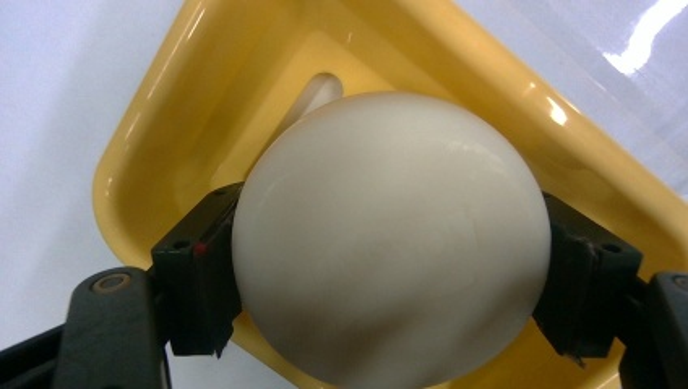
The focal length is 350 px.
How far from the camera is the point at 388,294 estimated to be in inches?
2.85

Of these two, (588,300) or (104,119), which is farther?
(104,119)

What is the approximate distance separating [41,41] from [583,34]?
16.2 cm

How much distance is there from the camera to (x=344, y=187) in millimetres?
68

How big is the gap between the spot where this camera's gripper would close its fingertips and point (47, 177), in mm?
117

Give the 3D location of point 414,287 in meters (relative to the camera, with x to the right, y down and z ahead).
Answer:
(0.014, 0.019, 0.072)

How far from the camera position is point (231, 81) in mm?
95

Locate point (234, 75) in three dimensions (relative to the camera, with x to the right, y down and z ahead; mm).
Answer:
(-29, -32, 94)

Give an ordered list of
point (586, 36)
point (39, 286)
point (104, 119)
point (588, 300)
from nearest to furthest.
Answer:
point (588, 300)
point (586, 36)
point (104, 119)
point (39, 286)

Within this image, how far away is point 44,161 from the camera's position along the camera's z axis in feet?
0.404

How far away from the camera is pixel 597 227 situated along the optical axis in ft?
0.250

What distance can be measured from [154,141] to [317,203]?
4.6 cm

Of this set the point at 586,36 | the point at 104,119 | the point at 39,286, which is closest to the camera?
the point at 586,36

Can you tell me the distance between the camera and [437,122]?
2.69 inches

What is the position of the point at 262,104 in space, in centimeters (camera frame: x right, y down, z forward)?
(-2.4, -2.7, 10.5)

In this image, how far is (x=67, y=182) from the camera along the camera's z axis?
0.124m

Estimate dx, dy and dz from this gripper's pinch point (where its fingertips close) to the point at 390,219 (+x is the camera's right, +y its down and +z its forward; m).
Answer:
(-0.001, -0.003, -0.045)

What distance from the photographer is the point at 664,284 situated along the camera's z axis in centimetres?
6.3

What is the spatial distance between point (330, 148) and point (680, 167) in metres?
0.105

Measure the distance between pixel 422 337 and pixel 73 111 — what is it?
0.129 meters

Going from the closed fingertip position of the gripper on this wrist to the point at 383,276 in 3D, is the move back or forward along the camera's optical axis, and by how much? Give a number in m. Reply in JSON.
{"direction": "back", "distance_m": 0.042}

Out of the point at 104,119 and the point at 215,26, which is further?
the point at 104,119

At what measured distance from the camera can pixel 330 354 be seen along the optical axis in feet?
0.254

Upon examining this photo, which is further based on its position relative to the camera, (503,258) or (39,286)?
(39,286)

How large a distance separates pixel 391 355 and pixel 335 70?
0.247 ft

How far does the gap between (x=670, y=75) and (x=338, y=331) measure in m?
0.111

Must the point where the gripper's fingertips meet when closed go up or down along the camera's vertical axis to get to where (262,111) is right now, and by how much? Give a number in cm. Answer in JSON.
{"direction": "up", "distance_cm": 3.3}
